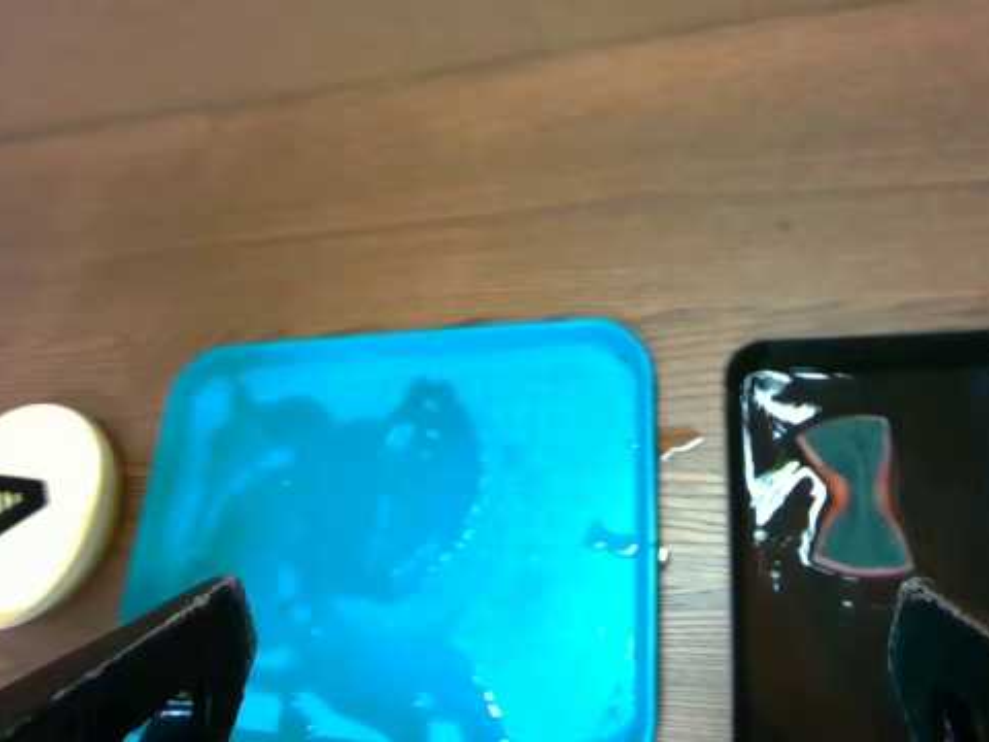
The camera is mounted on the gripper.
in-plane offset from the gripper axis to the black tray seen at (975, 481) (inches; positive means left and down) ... (-9.4, 6.0)
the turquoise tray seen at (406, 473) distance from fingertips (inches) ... 16.6
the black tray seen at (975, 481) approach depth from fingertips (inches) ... 10.3
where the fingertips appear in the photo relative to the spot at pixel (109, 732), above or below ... above
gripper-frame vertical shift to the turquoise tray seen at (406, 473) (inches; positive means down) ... 8.1
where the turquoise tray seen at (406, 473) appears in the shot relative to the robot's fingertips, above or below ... above
